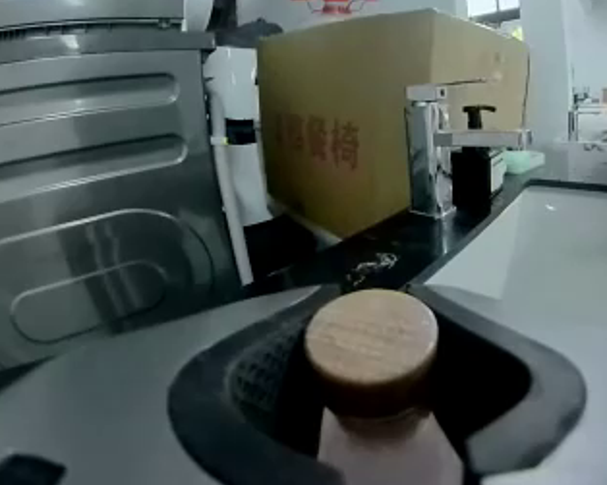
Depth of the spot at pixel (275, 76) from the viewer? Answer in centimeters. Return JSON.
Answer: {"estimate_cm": 64.3}
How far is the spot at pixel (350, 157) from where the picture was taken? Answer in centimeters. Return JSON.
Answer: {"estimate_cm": 51.6}
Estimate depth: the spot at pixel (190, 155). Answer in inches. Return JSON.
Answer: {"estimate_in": 18.1}
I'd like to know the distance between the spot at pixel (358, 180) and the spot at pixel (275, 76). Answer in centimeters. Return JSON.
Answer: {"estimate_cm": 35.9}
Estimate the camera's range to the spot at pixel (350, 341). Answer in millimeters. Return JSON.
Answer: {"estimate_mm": 80}
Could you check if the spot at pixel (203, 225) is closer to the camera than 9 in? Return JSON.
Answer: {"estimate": false}
